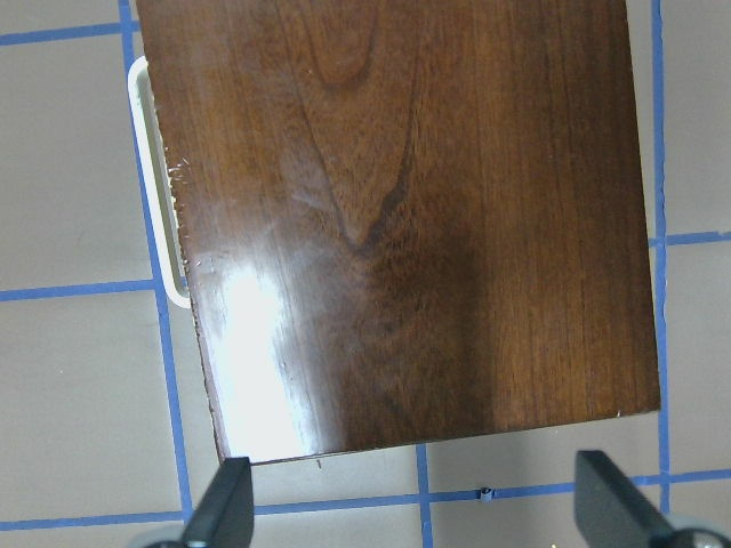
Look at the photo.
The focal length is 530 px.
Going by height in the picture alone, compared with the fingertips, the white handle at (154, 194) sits higher.
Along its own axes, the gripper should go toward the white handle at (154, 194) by 157 mm left and 89 mm up.
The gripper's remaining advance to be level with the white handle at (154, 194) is 205 mm.
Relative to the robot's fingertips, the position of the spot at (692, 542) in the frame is lower.
